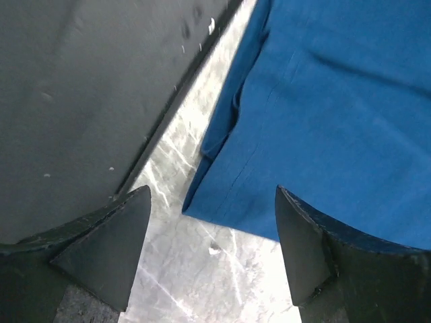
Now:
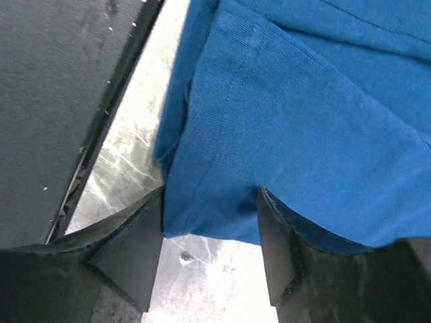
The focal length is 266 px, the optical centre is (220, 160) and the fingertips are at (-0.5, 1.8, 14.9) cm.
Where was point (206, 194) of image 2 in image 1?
[241, 188]
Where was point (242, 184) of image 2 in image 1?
[273, 181]
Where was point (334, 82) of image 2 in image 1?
[352, 103]
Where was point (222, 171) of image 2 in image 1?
[257, 168]
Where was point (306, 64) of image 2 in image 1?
[330, 86]
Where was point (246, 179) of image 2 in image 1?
[276, 177]
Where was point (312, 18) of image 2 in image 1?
[337, 51]
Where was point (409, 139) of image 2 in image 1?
[416, 158]
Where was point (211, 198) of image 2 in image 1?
[245, 192]
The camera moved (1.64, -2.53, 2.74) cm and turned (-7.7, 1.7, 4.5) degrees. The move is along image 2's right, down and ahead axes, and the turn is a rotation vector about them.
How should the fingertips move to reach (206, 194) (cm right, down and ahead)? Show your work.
Match in image 1: (241, 188)
Lens distortion: small
With the camera's turn undone = (241, 188) rotated by (7.7, -1.7, -4.5) degrees = (234, 151)
Disparity in y = 151 - 194 = -43 px
Pixels from centre = 151 - 160 = -9 px
Depth = (focal length * move down - pixels from centre * move ahead) / disparity = (266 * (-2.53) - (-9) * 2.74) / (-43) = (-672.98 - (-24.66)) / (-43) = -648.32 / (-43) = 15.1 cm
Right of the camera = (x - centre x) * depth / focal length = (206 - 220) * 15.1 / 266 = -0.8 cm
Down from the camera = (y - centre y) * depth / focal length = (194 - 160) * 15.1 / 266 = 1.9 cm
Offset = (right, down, depth) - fingertips = (-0.8, 1.9, 15.1) - (-0.5, 1.8, 14.9) = (-0.3, 0.1, 0.2) cm
Is that point where the fingertips would close? yes
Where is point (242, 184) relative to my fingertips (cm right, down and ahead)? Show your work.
Match in image 1: (273, 181)
Lens distortion: small
With the camera's turn undone = (273, 181) rotated by (7.7, -1.7, -4.5) degrees = (265, 141)
Disparity in y = 141 - 184 = -43 px
Pixels from centre = 141 - 160 = -19 px
Depth = (focal length * move down - pixels from centre * move ahead) / disparity = (266 * (-2.53) - (-19) * 2.74) / (-43) = (-672.98 - (-52.06)) / (-43) = -620.92 / (-43) = 14.4 cm
Right of the camera = (x - centre x) * depth / focal length = (242 - 220) * 14.4 / 266 = 1.2 cm
Down from the camera = (y - centre y) * depth / focal length = (184 - 160) * 14.4 / 266 = 1.3 cm
Offset = (right, down, depth) - fingertips = (1.2, 1.3, 14.4) - (-0.5, 1.8, 14.9) = (1.7, -0.5, -0.5) cm
Is that point where the fingertips would close? yes
